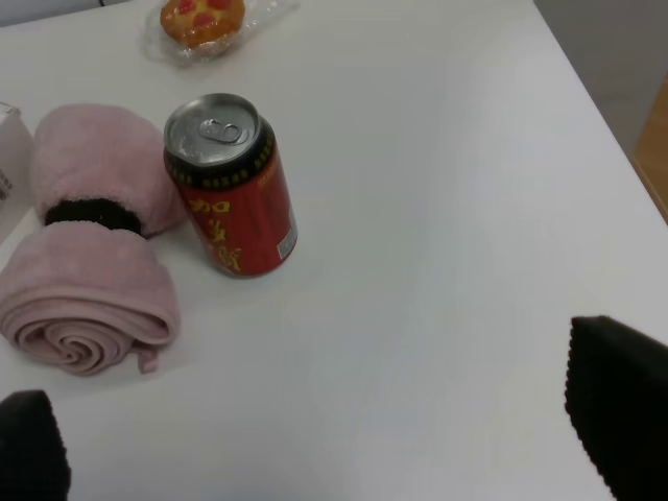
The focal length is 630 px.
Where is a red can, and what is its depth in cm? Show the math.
Location: (221, 151)
Edge pixels: (186, 207), (280, 162)
Apparent size = sqrt((280 - 186)^2 + (207 - 162)^2) = 104 px
Actual size: about 5.5 cm
Distance from the camera = focal length * actual size / apparent size = 630 * 5.5 / 104 = 33.3 cm
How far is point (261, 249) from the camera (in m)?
0.376
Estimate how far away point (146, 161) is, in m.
0.388
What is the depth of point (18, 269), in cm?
30.5
